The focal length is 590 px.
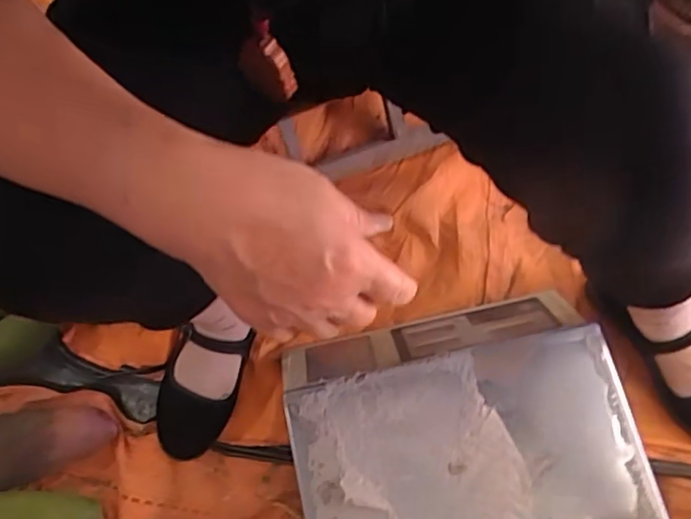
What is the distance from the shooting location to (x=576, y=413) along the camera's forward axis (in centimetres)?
57.9

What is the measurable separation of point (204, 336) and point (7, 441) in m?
0.234

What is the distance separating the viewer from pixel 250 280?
0.913 feet

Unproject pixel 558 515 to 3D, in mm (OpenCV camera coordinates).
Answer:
(202, 244, 539)

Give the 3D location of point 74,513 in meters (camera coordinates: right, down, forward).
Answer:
(-0.305, 0.286, 0.631)

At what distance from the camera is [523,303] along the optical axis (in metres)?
0.698

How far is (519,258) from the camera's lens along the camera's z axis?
744 mm

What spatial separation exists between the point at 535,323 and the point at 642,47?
35.9 cm

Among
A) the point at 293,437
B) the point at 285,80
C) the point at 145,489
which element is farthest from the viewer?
the point at 145,489

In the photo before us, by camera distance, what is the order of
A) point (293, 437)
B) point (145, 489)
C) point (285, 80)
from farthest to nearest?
point (145, 489), point (293, 437), point (285, 80)

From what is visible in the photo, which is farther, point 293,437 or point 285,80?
point 293,437

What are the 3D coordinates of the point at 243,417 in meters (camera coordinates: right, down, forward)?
(-0.122, 0.190, 0.686)

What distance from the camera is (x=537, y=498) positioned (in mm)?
546

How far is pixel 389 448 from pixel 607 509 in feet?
0.696

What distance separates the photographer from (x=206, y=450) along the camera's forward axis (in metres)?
0.667

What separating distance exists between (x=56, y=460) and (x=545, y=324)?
0.568 meters

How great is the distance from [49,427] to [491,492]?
0.475 meters

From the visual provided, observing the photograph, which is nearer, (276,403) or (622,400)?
(622,400)

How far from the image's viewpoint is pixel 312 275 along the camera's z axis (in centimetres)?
27.8

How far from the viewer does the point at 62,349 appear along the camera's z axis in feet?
2.398

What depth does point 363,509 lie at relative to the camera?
548mm

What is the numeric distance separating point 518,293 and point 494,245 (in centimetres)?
6.5

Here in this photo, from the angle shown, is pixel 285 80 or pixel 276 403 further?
pixel 276 403
